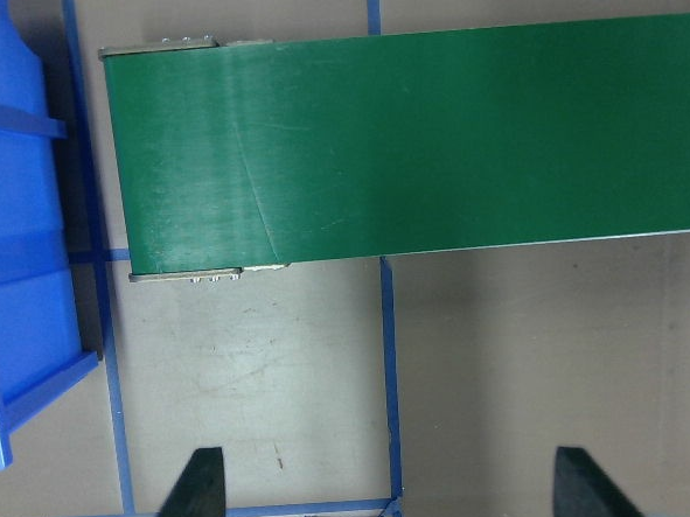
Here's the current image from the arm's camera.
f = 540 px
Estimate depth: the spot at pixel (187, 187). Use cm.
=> I'd estimate 38.1 cm.
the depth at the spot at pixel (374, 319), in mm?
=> Roughly 464 mm.
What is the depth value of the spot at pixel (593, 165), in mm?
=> It's about 379 mm away.
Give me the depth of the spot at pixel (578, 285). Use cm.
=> The spot at pixel (578, 285) sits about 46.1 cm away.
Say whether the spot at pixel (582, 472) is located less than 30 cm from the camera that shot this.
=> Yes.
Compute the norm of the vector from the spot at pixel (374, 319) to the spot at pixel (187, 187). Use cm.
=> My estimate is 18.9 cm.
